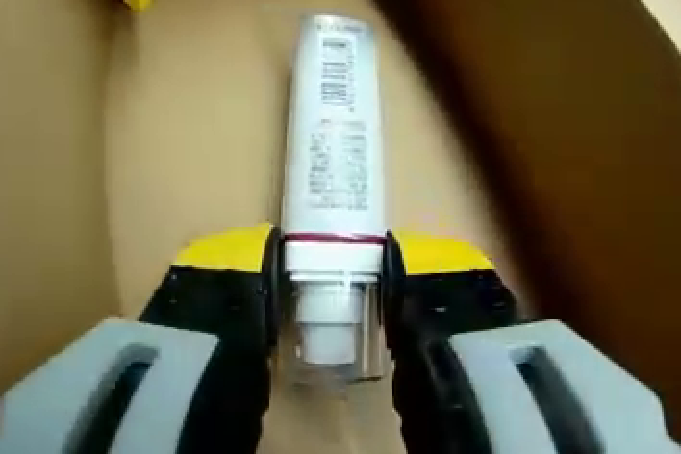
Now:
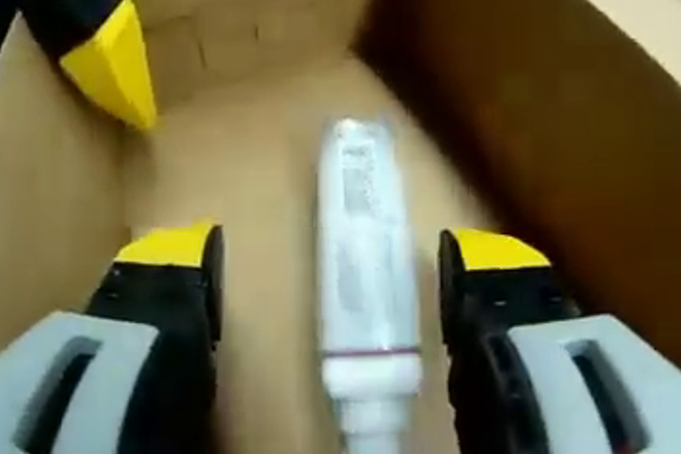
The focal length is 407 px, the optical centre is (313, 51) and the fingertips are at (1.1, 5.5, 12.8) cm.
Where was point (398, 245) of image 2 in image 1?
[367, 142]
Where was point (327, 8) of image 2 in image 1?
out of view
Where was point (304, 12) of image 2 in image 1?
out of view
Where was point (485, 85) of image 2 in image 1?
[472, 11]
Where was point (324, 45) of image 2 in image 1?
out of view
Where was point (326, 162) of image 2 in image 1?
[304, 51]
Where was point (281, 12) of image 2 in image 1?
out of view
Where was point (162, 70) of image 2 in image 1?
out of view
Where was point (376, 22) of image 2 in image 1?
out of view
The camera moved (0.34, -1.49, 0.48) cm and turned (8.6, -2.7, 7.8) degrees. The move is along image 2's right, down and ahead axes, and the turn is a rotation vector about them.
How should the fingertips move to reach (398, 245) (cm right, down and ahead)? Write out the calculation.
Same point in image 1: (367, 142)
Lens distortion: too large to triangulate
Depth by eye ≈ 11.0 cm
Right of the camera ≈ 2.5 cm
Down from the camera ≈ 5.8 cm
Offset = (right, down, depth) - fingertips = (2.5, 5.8, 11.0) - (1.1, 5.5, 12.8) = (1.4, 0.3, -1.8) cm
Between the fingers? yes
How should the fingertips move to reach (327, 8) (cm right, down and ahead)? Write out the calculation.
Same point in image 1: out of view, so can't triangulate
Depth by eye ≈ 18.2 cm
Right of the camera = (x - centre x) · depth / focal length = (327 - 313) · 18.2 / 407 = 0.6 cm
Down from the camera = (y - centre y) · depth / focal length = (8 - 51) · 18.2 / 407 = -1.9 cm
Offset = (right, down, depth) - fingertips = (0.6, -1.9, 18.2) - (1.1, 5.5, 12.8) = (-0.5, -7.4, 5.4) cm
Between the fingers? no
